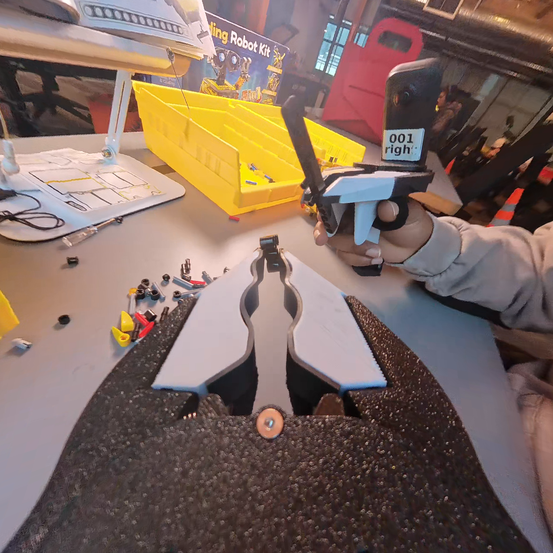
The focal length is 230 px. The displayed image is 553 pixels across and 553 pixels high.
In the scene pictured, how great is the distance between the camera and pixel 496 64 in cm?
434.2

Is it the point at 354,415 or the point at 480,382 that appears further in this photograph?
the point at 480,382

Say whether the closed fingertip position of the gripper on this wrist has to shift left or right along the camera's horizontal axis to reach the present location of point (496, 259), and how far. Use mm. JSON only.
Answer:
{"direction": "right", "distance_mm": 293}

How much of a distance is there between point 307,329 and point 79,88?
3.343 metres

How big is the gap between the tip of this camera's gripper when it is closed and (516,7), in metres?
7.307

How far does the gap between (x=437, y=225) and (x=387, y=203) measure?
13.9cm

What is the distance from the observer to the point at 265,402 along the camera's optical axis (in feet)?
0.616

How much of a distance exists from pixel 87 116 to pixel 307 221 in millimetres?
2514

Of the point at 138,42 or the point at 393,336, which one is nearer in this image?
the point at 393,336

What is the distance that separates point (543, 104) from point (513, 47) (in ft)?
3.807

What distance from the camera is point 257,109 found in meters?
0.608

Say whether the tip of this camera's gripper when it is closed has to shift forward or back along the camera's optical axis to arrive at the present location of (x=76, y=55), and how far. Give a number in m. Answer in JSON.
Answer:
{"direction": "forward", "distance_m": 0.056}

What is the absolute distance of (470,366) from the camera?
0.282 m

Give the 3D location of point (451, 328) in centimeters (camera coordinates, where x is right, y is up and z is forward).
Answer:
(24.5, -7.2, 32.5)

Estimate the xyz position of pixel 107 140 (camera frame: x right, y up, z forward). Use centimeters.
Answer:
(-25.4, 20.5, 34.9)

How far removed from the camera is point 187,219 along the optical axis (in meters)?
0.334

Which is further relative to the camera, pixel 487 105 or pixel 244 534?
pixel 487 105

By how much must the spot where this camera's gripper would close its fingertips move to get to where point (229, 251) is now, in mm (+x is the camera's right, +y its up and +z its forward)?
(-63, 20, 158)

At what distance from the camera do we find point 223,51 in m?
0.498

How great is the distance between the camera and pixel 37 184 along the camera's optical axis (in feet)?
0.853

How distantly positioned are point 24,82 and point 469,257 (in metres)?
3.366

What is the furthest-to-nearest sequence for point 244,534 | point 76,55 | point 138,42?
point 138,42 > point 76,55 > point 244,534

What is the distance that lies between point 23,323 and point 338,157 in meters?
0.675

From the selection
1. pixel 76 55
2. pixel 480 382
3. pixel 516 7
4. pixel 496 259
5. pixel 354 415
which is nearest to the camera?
pixel 354 415

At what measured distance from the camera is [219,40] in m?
0.481

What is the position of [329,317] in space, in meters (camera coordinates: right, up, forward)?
(0.020, -0.015, 0.086)

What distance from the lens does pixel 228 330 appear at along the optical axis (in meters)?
0.081
